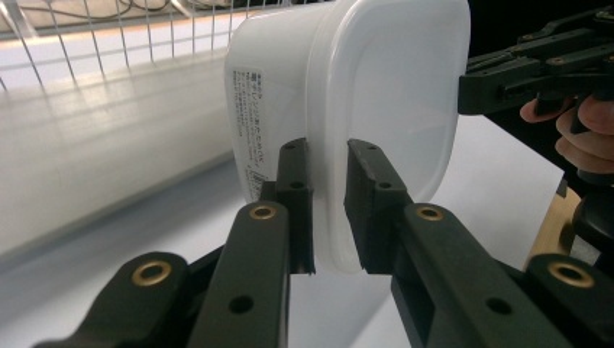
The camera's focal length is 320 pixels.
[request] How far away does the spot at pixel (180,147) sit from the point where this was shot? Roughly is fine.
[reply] 27 cm
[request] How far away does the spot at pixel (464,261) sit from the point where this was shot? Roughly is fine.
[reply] 6 cm
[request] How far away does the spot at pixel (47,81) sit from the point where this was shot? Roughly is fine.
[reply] 29 cm
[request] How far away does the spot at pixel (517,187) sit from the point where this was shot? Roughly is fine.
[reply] 40 cm
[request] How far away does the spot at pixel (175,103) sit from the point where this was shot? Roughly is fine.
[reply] 31 cm
